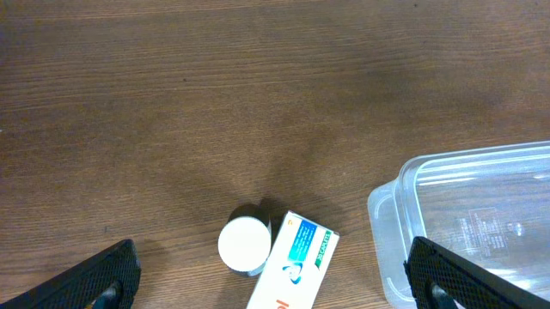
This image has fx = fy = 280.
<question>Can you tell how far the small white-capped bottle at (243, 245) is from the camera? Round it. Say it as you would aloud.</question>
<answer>six inches</answer>
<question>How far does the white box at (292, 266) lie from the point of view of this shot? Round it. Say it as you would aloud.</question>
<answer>nine inches</answer>
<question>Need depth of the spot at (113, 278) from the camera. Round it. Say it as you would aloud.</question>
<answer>three inches</answer>
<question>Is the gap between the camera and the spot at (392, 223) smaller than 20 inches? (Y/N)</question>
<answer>Y</answer>
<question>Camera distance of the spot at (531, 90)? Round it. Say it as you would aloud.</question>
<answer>thirteen inches</answer>
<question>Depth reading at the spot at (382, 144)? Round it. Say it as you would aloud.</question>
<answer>twelve inches</answer>
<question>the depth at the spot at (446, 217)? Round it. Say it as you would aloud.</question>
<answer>eleven inches</answer>
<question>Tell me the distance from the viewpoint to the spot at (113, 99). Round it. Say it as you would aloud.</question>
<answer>twelve inches</answer>
